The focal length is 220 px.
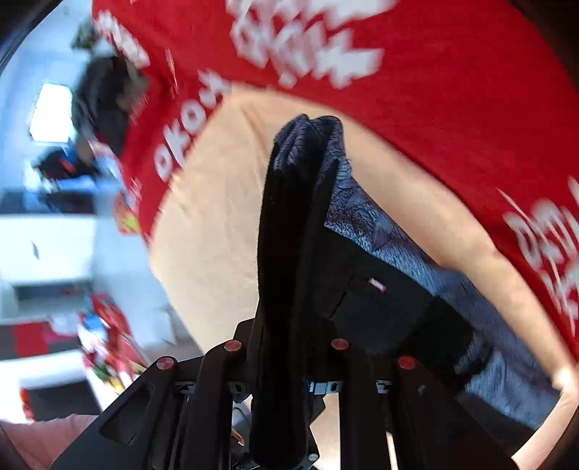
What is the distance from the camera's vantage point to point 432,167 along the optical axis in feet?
0.639

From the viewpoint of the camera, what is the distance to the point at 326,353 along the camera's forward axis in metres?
0.081

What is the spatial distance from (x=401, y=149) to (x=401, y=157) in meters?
0.013

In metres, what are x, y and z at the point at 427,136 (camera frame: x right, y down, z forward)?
(0.131, -0.101, 0.157)

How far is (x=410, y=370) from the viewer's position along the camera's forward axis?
6.2 centimetres

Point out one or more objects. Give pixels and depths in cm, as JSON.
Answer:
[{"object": "small red label", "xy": [376, 285], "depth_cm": 23.3}]

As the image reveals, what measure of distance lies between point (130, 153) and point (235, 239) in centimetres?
64.5

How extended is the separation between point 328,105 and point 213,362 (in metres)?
0.285

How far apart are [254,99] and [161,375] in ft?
1.339

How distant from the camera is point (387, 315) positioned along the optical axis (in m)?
0.229

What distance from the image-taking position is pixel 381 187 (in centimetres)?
24.1

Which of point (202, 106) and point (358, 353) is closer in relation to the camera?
point (358, 353)

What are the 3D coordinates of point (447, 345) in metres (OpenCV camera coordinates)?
(0.192, 0.117, 0.192)

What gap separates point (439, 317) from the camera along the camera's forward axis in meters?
0.202

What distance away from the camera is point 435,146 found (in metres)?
0.160

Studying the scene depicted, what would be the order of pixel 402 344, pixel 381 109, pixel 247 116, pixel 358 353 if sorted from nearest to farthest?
pixel 358 353
pixel 381 109
pixel 402 344
pixel 247 116

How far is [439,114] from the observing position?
119mm
